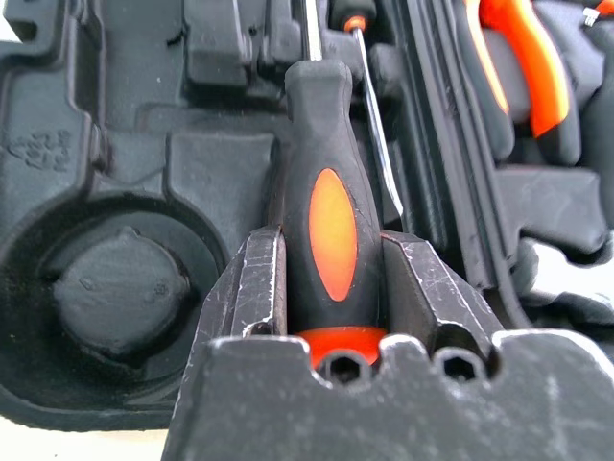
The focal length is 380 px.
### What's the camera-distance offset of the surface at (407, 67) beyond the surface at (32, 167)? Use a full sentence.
Along the optical axis, the surface at (407, 67) is offset behind the surface at (32, 167) by 0.045 meters.

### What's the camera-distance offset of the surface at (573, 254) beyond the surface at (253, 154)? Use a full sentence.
Along the optical axis, the surface at (573, 254) is offset behind the surface at (253, 154) by 0.020 meters.

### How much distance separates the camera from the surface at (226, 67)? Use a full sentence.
Along the camera's viewing axis, the surface at (226, 67) is 0.133 meters out.

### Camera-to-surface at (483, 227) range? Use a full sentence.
The surface at (483, 227) is at a depth of 0.129 meters.

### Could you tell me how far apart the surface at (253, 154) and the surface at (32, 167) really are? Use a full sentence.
Going straight from the surface at (253, 154) to the surface at (32, 167) covers 0.062 meters.

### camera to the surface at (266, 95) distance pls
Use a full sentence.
In this image, the depth of the surface at (266, 95) is roughly 0.140 meters.

